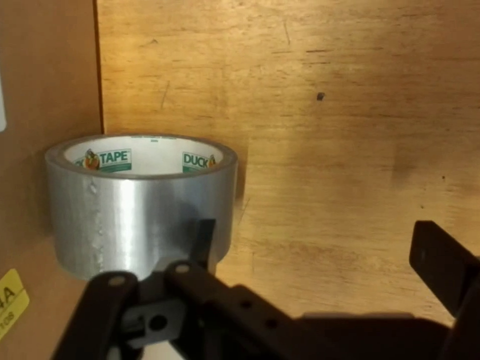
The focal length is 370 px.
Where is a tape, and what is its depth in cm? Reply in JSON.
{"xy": [138, 184], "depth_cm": 14.7}
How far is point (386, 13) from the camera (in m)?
0.185
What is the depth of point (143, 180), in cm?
14.8
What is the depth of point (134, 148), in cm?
20.6
